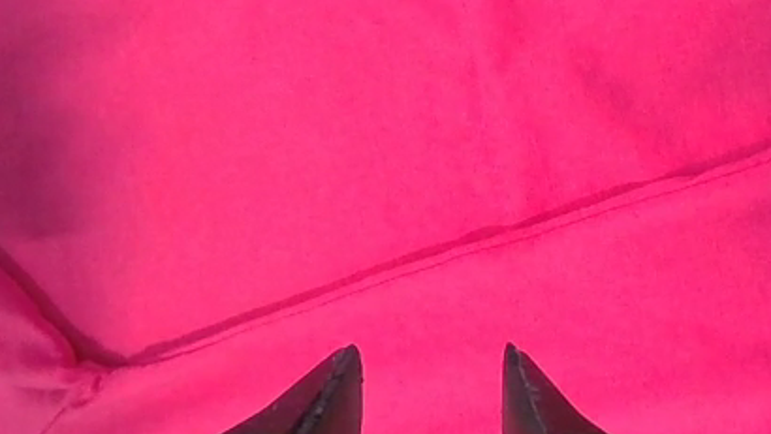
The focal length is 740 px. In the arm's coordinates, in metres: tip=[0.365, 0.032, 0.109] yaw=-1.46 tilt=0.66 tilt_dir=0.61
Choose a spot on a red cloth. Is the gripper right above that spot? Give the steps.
Red cloth: at (662, 109)
Where the gripper would land: (547, 246)
Gap right in the picture ≈ 0.032 m
Gap up in the picture ≈ 0.044 m
Picture right, in the arm's axes = (cos(yaw), sin(yaw)) = (cos(-1.46), sin(-1.46)) = (0.111, -0.994)
Picture up, in the arm's axes = (-sin(yaw), cos(yaw)) = (0.994, 0.111)
Move = gap right × picture right + gap up × picture up = 0.032 × (0.111, -0.994) + 0.044 × (0.994, 0.111) = (0.047, -0.027) m
Goal = tip + move = (0.365, 0.032) + (0.047, -0.027) = (0.412, 0.005) m
Length of the move = √(0.047² + (-0.027)²) = 0.054 m
Lined up (within 0.02 m)? 0.054 ≥ 0.02, so no
